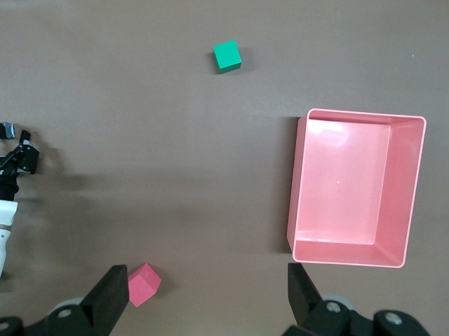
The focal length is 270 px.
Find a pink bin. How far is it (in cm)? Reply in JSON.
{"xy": [358, 159], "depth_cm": 64.7}
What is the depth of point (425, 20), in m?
0.605
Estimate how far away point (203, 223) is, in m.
0.667
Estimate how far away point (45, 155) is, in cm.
64.6
